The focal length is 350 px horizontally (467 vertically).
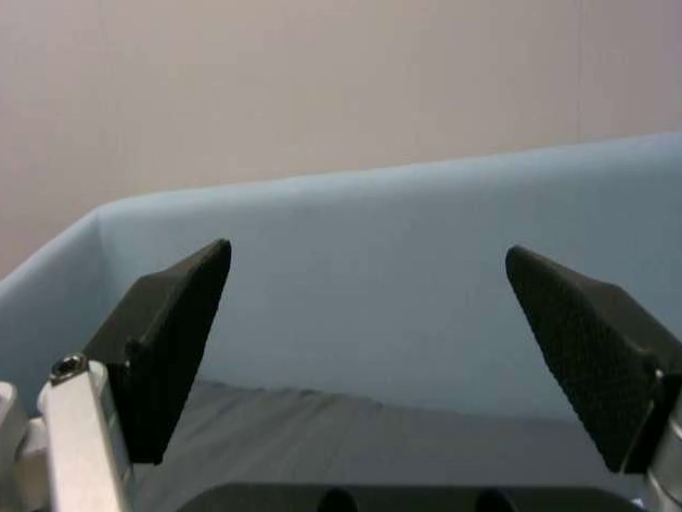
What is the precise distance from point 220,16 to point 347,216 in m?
0.485

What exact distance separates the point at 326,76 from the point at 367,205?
25.8 centimetres

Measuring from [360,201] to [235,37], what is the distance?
43.9 centimetres

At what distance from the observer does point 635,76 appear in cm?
63.4

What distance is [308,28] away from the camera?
772 mm

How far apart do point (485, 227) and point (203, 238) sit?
2.006ft

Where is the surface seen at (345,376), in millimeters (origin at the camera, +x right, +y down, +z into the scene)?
(9, 195, 758)

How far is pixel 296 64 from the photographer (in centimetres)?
79.5

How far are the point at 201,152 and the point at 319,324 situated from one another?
47.8 cm

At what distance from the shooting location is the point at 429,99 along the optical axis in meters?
0.734

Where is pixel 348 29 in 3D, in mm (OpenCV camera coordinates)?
(16, -363, 750)

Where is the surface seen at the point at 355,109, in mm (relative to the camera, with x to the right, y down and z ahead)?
(31, -244, 780)

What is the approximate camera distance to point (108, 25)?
92.4 cm

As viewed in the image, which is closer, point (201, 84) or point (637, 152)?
point (637, 152)

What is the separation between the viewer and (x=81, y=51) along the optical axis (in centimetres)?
96.9

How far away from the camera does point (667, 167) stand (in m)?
0.540

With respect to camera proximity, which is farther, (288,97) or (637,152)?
(288,97)

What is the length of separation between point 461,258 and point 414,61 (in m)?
0.324

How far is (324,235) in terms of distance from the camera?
28.52 inches

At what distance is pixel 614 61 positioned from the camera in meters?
0.638
